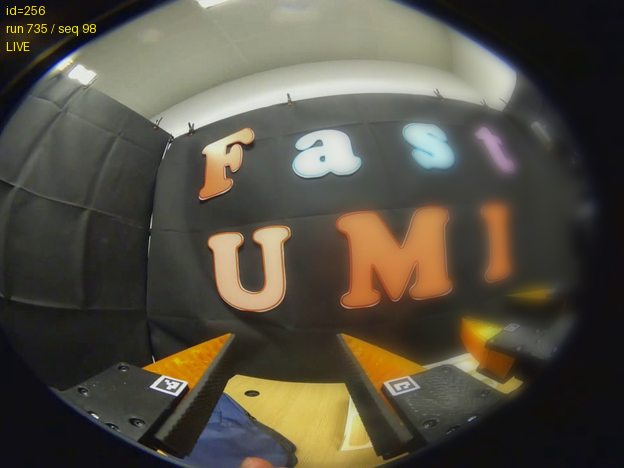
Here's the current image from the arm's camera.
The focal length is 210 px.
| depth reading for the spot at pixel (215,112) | 956 mm |
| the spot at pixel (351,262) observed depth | 607 mm |
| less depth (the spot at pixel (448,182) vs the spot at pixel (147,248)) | the spot at pixel (448,182) |
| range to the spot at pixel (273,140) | 755 mm |
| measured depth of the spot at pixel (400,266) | 577 mm |
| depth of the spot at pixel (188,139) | 853 mm |
